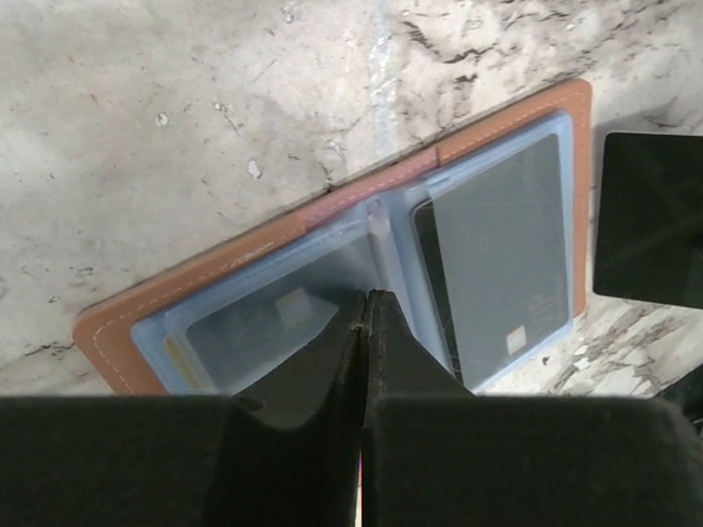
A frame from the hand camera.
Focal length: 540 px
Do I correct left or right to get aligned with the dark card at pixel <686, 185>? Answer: Right
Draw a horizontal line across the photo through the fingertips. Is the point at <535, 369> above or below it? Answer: Below
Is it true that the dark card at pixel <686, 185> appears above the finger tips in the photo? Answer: Yes
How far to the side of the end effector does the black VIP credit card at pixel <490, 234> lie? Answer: Right by 1.5 inches
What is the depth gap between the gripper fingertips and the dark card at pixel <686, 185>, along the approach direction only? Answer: 2.0 inches
